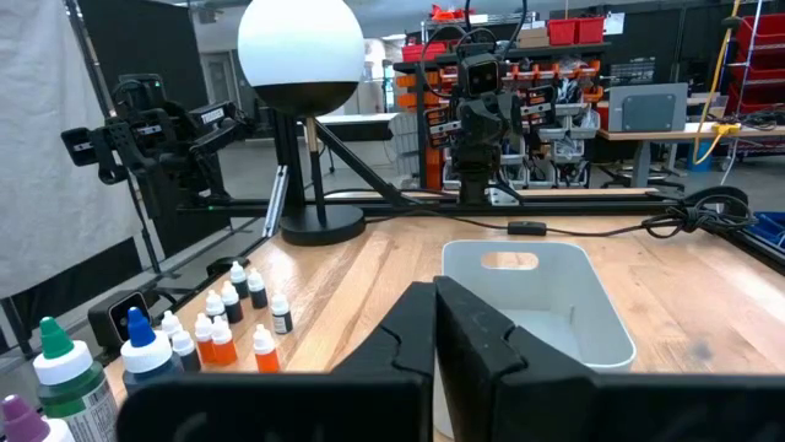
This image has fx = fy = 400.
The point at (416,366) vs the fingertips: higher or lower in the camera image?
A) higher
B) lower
B
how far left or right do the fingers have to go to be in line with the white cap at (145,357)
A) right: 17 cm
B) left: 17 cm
B
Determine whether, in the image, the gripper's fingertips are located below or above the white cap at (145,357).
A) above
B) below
A
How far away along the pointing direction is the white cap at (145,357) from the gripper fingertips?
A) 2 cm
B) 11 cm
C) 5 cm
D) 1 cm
B
